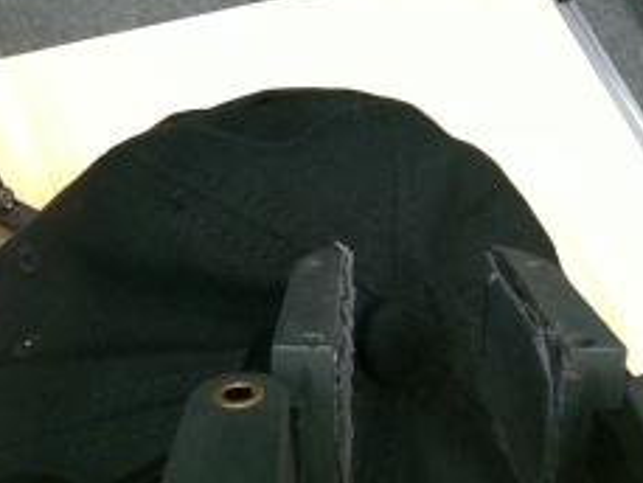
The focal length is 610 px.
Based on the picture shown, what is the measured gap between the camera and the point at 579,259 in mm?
422

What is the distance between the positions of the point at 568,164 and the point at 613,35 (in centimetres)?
105.0

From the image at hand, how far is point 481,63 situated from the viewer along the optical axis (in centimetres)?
47.1

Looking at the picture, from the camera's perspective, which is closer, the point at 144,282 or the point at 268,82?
the point at 144,282

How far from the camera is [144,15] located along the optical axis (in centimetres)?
119.2

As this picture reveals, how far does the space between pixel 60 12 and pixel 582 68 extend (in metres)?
1.011

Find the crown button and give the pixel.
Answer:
(394, 338)

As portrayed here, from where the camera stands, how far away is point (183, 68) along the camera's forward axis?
430 mm

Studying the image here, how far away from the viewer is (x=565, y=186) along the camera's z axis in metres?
0.443

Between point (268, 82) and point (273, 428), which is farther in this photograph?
point (268, 82)

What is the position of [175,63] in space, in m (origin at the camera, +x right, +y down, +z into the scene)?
(-0.099, -0.122, 0.431)

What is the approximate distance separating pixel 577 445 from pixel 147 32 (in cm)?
42.8

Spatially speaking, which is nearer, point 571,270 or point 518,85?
point 571,270

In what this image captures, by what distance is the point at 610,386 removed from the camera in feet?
0.232

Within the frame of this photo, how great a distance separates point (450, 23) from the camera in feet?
1.575

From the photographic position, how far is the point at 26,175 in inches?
15.36

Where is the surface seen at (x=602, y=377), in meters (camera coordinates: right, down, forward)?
(0.034, 0.016, 0.070)

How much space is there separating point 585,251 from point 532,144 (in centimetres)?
8.9
